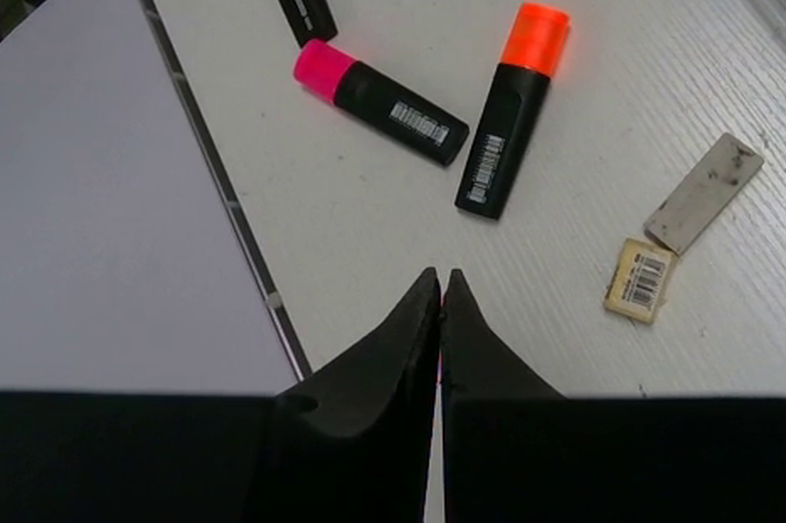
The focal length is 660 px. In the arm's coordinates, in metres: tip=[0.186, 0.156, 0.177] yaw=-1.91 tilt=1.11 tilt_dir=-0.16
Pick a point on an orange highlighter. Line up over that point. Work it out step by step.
Orange highlighter: pixel (509, 118)
Spot straight below the gripper: (575, 312)
Error right in the picture ≈ -0.027 m
Error up in the picture ≈ 0.091 m
Picture right, in the arm's axes = (cos(yaw), sin(yaw)) = (cos(-1.91), sin(-1.91)) = (-0.333, -0.943)
Picture up, in the arm's axes = (-sin(yaw), cos(yaw)) = (0.943, -0.333)
Move = error right × picture right + error up × picture up = -0.027 × (-0.333, -0.943) + 0.091 × (0.943, -0.333) = (0.095, -0.005) m
Target = tip + move = (0.186, 0.156) + (0.095, -0.005) = (0.281, 0.151) m
Length of the move = √(0.095² + (-0.005)²) = 0.095 m
Lined up already (within 0.02 m)? 0.095 ≥ 0.02, so no
